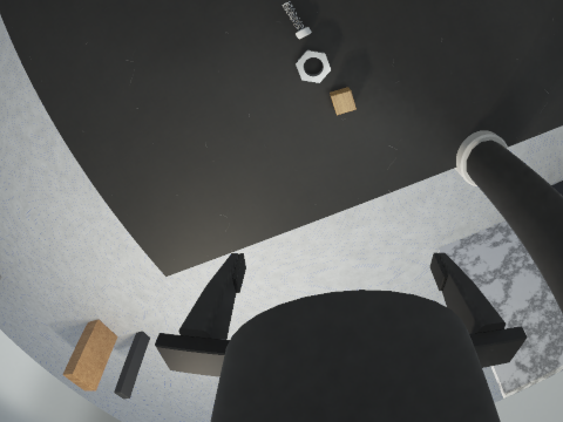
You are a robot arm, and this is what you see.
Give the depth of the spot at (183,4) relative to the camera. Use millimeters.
345 millimetres

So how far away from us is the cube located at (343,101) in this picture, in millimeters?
381 millimetres

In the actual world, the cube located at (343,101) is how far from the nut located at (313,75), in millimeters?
50 millimetres

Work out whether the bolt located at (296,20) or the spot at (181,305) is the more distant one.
the spot at (181,305)

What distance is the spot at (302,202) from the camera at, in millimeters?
494 millimetres

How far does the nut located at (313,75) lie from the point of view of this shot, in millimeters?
380 millimetres

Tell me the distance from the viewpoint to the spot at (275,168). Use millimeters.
466 millimetres

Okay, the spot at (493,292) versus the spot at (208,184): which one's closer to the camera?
the spot at (208,184)

